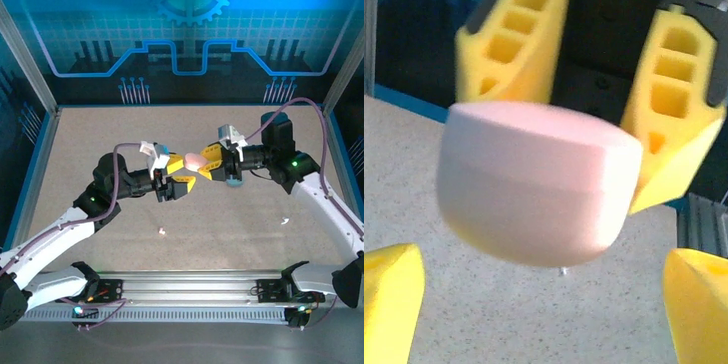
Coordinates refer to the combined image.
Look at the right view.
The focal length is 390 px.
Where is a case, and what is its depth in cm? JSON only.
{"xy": [538, 186], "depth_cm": 6.2}
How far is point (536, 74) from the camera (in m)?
0.122
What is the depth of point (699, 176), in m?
0.717
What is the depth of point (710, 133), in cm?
10.0
